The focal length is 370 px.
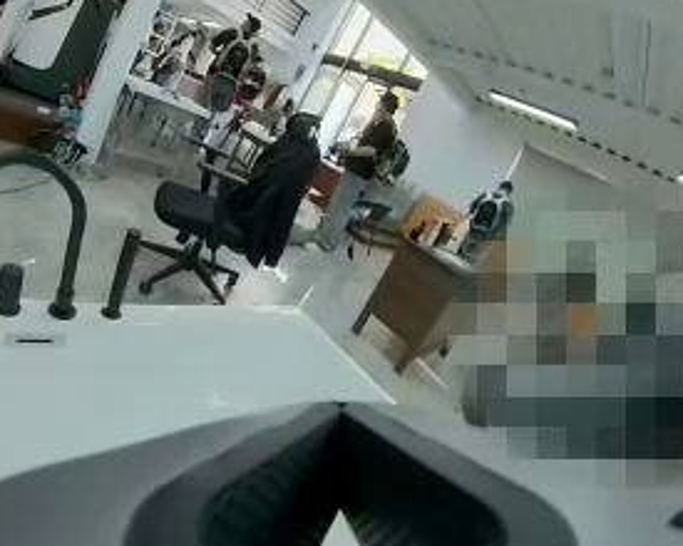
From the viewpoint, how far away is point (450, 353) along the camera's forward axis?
279.2 cm

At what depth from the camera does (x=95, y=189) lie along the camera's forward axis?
7.096 ft

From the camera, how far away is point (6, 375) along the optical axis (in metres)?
0.474

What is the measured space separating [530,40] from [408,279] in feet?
8.429

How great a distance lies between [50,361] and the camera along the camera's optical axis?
0.547 metres

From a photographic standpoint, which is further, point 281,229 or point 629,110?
point 629,110

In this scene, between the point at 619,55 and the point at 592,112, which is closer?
the point at 619,55

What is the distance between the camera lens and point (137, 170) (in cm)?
281.2

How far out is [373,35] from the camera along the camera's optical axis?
4.365m

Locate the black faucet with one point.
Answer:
[73,234]

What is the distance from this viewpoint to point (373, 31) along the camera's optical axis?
14.257 ft

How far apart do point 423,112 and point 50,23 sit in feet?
13.836

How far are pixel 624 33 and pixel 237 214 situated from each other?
2859 mm

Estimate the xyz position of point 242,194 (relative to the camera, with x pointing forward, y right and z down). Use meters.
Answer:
(1.704, -0.468, -0.363)

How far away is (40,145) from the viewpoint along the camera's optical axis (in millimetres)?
1939

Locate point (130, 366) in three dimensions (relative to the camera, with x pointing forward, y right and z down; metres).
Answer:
(0.642, -0.387, 0.180)

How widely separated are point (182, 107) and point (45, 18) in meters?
1.312

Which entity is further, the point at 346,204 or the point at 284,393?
the point at 346,204
